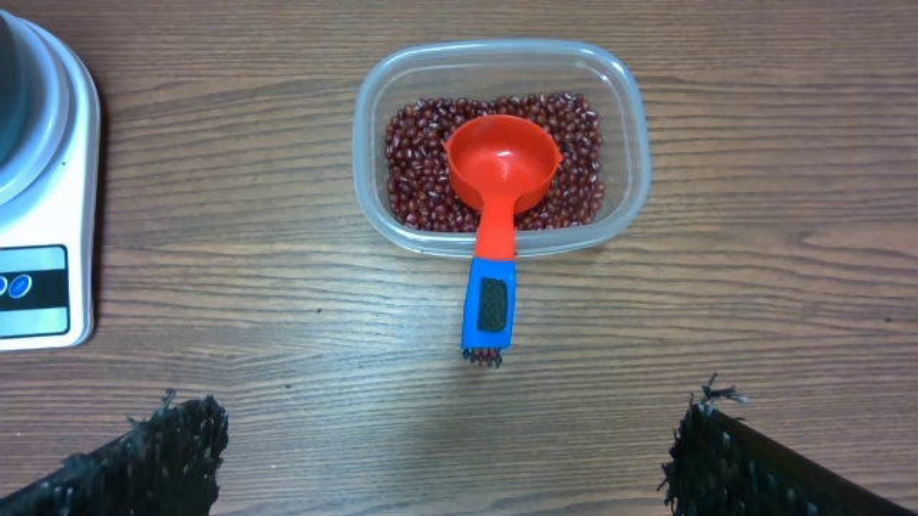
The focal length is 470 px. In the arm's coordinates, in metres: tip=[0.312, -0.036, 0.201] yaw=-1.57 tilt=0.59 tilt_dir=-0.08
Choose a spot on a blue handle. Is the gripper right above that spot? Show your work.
Blue handle: pixel (489, 294)
Where the gripper would land: (440, 362)
Gap right in the picture ≈ 0.022 m
Gap up in the picture ≈ 0.036 m
Picture right, in the arm's axes = (cos(yaw), sin(yaw)) = (cos(-1.57), sin(-1.57)) = (0.001, -1.000)
Picture up, in the arm's axes = (-sin(yaw), cos(yaw)) = (1.000, 0.001)
Move = gap right × picture right + gap up × picture up = 0.022 × (0.001, -1.000) + 0.036 × (1.000, 0.001) = (0.036, -0.022) m
Goal = tip + move = (0.312, -0.036) + (0.036, -0.022) = (0.348, -0.058) m
Length of the move = √(0.036² + (-0.022)²) = 0.042 m
Lined up (within 0.02 m)? 0.042 ≥ 0.02, so no
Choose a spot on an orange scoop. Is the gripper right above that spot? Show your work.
Orange scoop: pixel (505, 158)
Where the gripper would land: (440, 362)
Gap right in the picture ≈ 0.040 m
Gap up in the picture ≈ 0.128 m
Picture right, in the arm's axes = (cos(yaw), sin(yaw)) = (cos(-1.57), sin(-1.57)) = (0.001, -1.000)
Picture up, in the arm's axes = (-sin(yaw), cos(yaw)) = (1.000, 0.001)
Move = gap right × picture right + gap up × picture up = 0.040 × (0.001, -1.000) + 0.128 × (1.000, 0.001) = (0.128, -0.040) m
Goal = tip + move = (0.312, -0.036) + (0.128, -0.040) = (0.440, -0.076) m
Length of the move = √(0.128² + (-0.040)²) = 0.134 m
Lined up (within 0.02 m)? 0.134 ≥ 0.02, so no
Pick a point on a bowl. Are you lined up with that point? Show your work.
Bowl: pixel (489, 69)
Where the gripper would land: (440, 362)
Gap right in the picture ≈ 0.026 m
Gap up in the picture ≈ 0.169 m
Picture right, in the arm's axes = (cos(yaw), sin(yaw)) = (cos(-1.57), sin(-1.57)) = (0.001, -1.000)
Picture up, in the arm's axes = (-sin(yaw), cos(yaw)) = (1.000, 0.001)
Move = gap right × picture right + gap up × picture up = 0.026 × (0.001, -1.000) + 0.169 × (1.000, 0.001) = (0.169, -0.026) m
Goal = tip + move = (0.312, -0.036) + (0.169, -0.026) = (0.481, -0.062) m
Length of the move = √(0.169² + (-0.026)²) = 0.171 m
Lined up (within 0.02 m)? 0.171 ≥ 0.02, so no
